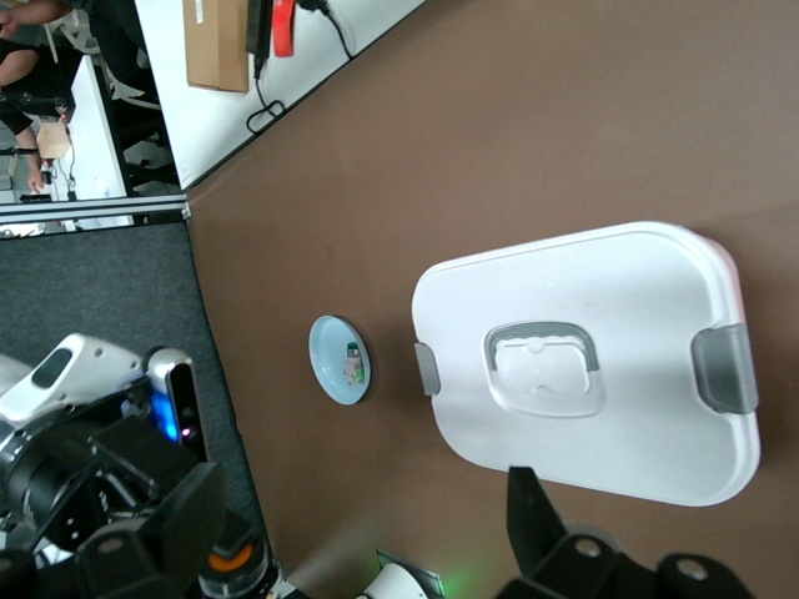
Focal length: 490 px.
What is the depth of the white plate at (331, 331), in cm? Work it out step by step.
True span ≈ 18.1 cm
Edge pixels: (325, 316), (354, 403)
Apparent span = sqrt((354 - 325)^2 + (403 - 316)^2) = 92 px
Distance from the camera = focal length * true span / apparent span = 490 * 18.1 / 92 = 96.4 cm
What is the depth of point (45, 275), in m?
1.224
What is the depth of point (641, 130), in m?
0.498
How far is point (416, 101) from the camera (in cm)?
70.4
